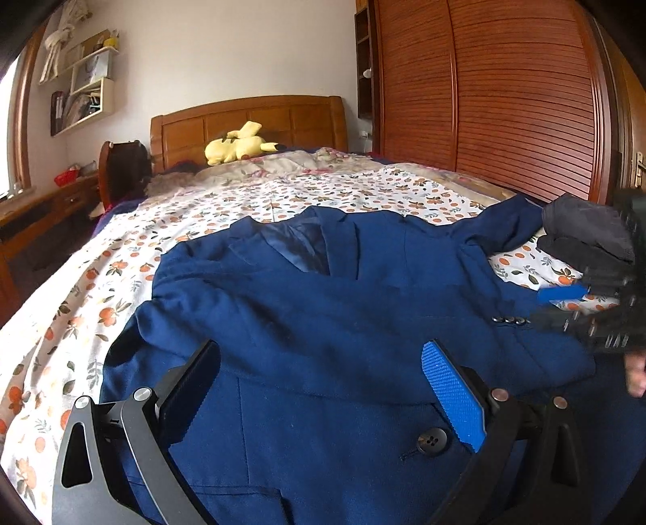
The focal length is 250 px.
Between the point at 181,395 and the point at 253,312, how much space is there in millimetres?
154

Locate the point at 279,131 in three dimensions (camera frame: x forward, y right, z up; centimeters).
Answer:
(157.4, -30.5, 101.6)

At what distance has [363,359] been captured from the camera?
16.9 cm

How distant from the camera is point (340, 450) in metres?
0.119

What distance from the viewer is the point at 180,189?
3.504 ft

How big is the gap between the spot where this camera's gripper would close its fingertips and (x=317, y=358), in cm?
4.8

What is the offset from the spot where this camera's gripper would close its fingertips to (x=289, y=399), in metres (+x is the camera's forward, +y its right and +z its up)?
(0.022, -0.022, -0.051)

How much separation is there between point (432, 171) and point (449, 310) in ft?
2.448

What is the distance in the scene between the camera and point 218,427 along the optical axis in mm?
133

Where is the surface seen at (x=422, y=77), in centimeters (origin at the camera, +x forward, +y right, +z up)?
(94.9, 54.0, 104.4)

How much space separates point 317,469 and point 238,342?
0.117 metres

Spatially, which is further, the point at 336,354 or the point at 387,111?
the point at 387,111

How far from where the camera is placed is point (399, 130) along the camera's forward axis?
4.274ft

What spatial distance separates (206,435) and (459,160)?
123.2 centimetres

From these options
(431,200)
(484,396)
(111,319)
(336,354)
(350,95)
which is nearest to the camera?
(484,396)

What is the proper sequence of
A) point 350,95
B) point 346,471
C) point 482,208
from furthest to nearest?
1. point 350,95
2. point 482,208
3. point 346,471

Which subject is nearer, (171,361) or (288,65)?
(171,361)

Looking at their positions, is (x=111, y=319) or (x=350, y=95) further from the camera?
(x=350, y=95)

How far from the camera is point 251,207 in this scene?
2.112ft

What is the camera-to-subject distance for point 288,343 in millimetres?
187

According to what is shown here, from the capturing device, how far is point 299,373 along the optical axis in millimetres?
163

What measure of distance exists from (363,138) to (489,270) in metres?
1.986

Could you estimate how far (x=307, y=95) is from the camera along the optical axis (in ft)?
5.118

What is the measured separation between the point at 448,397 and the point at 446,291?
186mm

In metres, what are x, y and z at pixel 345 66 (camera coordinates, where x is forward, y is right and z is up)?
(1.541, 0.192, 1.703)

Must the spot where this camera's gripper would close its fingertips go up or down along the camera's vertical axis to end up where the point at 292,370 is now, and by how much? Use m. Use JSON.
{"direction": "down", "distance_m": 0.035}

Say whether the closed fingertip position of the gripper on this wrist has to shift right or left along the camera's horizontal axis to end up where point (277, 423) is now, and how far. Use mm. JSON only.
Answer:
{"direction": "left", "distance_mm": 28}
